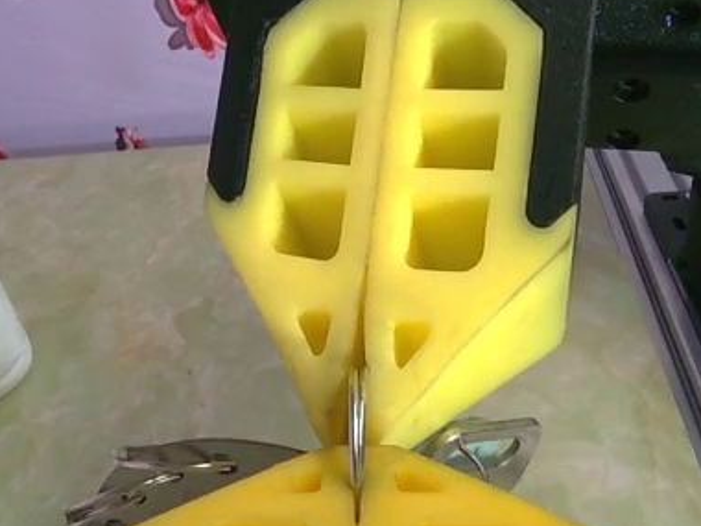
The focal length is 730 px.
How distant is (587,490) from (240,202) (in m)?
0.28

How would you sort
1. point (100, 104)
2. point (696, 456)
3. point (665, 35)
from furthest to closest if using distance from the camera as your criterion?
point (100, 104)
point (696, 456)
point (665, 35)

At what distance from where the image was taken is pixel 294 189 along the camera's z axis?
103mm

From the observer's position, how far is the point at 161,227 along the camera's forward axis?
1.953 ft

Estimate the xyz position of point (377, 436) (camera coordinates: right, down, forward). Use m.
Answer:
(0.003, 0.022, 0.093)

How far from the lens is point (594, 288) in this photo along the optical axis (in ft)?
1.49

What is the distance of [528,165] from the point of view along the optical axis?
0.302ft

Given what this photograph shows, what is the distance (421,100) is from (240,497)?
5.5cm

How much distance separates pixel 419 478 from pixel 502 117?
46 mm

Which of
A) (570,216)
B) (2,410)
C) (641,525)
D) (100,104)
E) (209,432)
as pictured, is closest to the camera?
(570,216)

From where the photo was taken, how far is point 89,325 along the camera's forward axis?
1.621ft

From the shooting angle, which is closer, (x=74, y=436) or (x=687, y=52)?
(x=687, y=52)

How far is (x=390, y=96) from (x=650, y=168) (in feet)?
1.68

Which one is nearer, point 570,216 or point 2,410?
point 570,216

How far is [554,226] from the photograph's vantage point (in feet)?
0.30

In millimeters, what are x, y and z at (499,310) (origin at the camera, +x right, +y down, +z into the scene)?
(19, 6, 91)

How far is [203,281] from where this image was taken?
1.710ft

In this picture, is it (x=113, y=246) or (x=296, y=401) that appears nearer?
(x=296, y=401)

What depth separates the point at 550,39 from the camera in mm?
93

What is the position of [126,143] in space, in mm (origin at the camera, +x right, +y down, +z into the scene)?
(-250, -134, 802)

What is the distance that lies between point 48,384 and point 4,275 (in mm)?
156

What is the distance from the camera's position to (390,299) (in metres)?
0.09

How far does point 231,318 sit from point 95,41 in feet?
1.37
